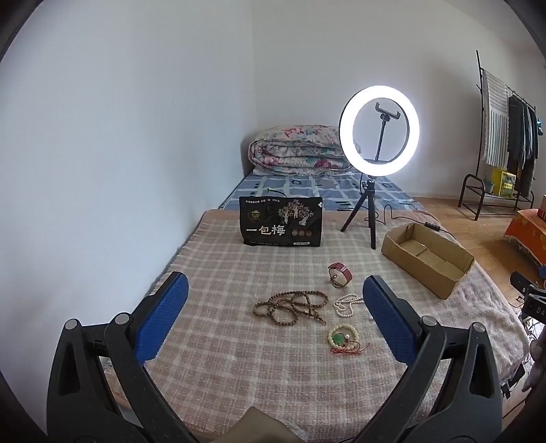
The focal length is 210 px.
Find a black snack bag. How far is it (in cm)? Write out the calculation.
Position in the image: (268, 220)
Edges: (239, 220), (321, 222)
Apparent size = sqrt((321 - 239)^2 + (222 - 220)^2) = 82 px
True size: about 23.8 cm
Depth = focal length * true size / apparent size = 210 * 23.8 / 82 = 61.0 cm
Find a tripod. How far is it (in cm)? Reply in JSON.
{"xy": [385, 116], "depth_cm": 45.6}
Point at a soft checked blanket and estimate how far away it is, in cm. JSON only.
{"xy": [222, 360], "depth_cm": 29.9}
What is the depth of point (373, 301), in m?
0.095
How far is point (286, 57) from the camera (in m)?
1.432
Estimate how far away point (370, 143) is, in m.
1.707
